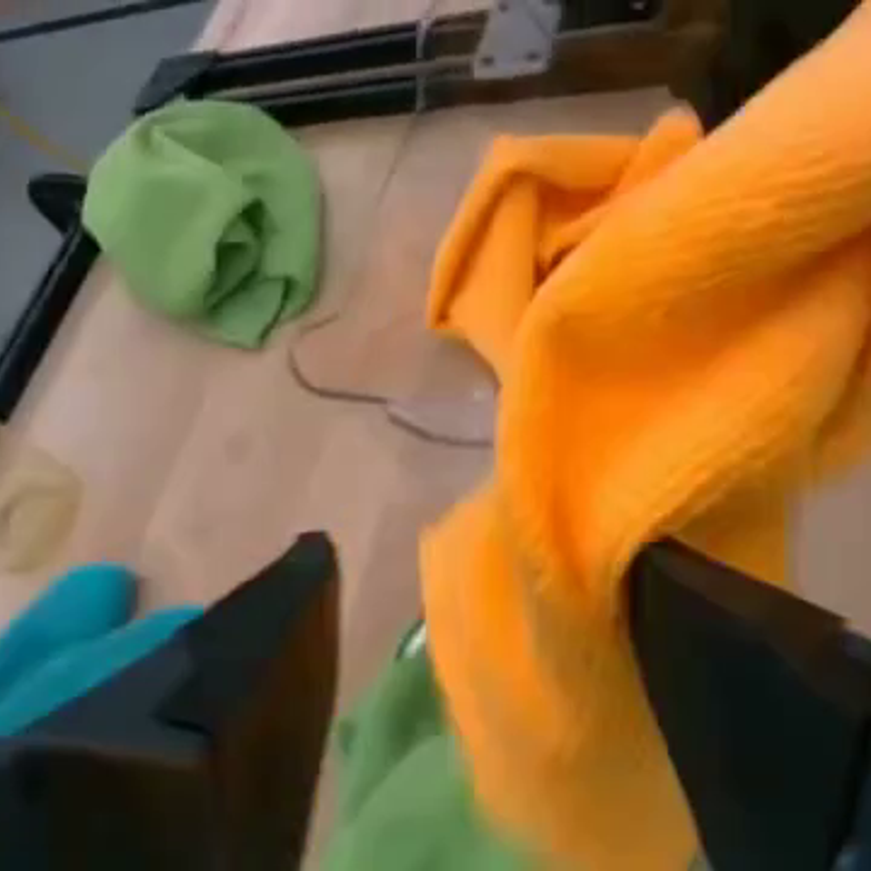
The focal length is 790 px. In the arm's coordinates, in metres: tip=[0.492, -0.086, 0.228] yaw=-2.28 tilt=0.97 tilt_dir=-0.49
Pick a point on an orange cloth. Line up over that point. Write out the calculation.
Orange cloth: pixel (727, 291)
Spot straight below the gripper: (489, 602)
Gap right in the image ≈ 0.038 m
Gap up in the image ≈ 0.026 m
Image right, in the arm's axes = (cos(yaw), sin(yaw)) = (cos(-2.28), sin(-2.28)) = (-0.651, -0.759)
Image up, in the arm's axes = (-sin(yaw), cos(yaw)) = (0.759, -0.651)
Move = gap right × image right + gap up × image up = 0.038 × (-0.651, -0.759) + 0.026 × (0.759, -0.651) = (-0.005, -0.046) m
Goal = tip + move = (0.492, -0.086) + (-0.005, -0.046) = (0.487, -0.132) m
Length of the move = √((-0.005)² + (-0.046)²) = 0.046 m
Already lined up (within 0.02 m)? 0.046 ≥ 0.02, so no
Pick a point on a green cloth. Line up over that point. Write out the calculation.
Green cloth: pixel (206, 189)
Spot straight below the gripper: (489, 602)
Gap right in the image ≈ -0.188 m
Gap up in the image ≈ 0.350 m
Image right, in the arm's axes = (cos(yaw), sin(yaw)) = (cos(-2.28), sin(-2.28)) = (-0.651, -0.759)
Image up, in the arm's axes = (-sin(yaw), cos(yaw)) = (0.759, -0.651)
Move = gap right × image right + gap up × image up = -0.188 × (-0.651, -0.759) + 0.350 × (0.759, -0.651) = (0.388, -0.085) m
Goal = tip + move = (0.492, -0.086) + (0.388, -0.085) = (0.880, -0.171) m
Length of the move = √(0.388² + (-0.085)²) = 0.397 m
Already lined up (within 0.02 m)? 0.397 ≥ 0.02, so no
